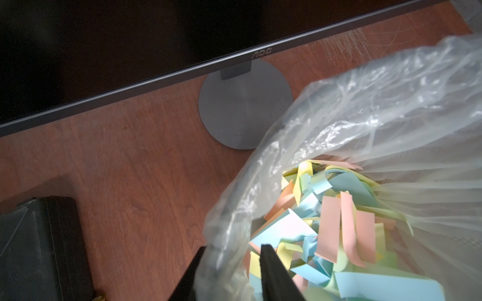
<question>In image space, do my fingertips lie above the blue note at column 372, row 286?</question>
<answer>yes</answer>
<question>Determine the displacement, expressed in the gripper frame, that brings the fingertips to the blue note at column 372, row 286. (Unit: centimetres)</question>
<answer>13 cm right, 9 cm down, 3 cm forward</answer>
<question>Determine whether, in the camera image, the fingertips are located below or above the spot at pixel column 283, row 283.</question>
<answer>above</answer>
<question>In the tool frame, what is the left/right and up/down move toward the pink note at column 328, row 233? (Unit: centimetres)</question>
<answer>9 cm right, 6 cm down</answer>
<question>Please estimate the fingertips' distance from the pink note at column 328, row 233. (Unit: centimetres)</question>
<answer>12 cm</answer>
